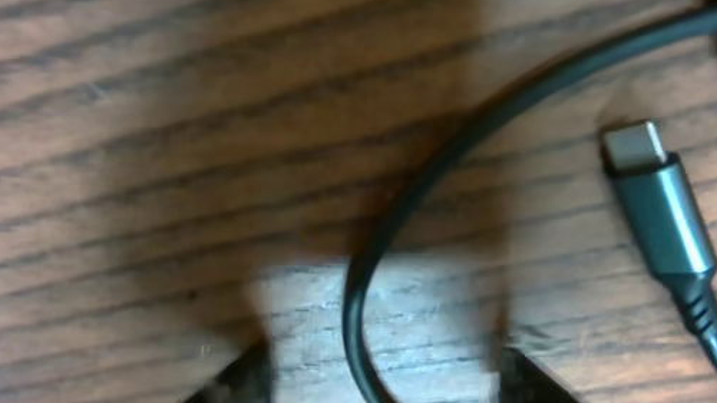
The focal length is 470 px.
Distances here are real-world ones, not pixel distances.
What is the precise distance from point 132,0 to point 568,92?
67 mm

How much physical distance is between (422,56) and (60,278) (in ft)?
0.250

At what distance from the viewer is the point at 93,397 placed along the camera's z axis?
0.102 metres

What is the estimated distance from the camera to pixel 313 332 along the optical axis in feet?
0.308

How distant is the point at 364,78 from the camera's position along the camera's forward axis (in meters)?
0.072

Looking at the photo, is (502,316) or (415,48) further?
(502,316)

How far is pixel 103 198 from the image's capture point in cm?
8.2

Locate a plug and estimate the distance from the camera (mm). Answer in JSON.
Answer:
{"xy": [660, 202], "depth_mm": 77}

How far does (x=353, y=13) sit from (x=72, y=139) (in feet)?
0.162

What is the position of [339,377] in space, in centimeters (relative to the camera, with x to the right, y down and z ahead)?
(-0.4, 3.7, 9.9)

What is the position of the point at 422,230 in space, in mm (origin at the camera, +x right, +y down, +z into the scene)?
(12, 5, 84)

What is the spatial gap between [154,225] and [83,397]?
0.047 meters

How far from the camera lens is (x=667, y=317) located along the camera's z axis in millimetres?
92

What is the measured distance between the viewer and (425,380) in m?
0.100

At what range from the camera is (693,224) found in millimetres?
77

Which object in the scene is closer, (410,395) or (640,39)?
(640,39)

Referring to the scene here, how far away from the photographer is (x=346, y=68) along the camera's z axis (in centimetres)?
7.2
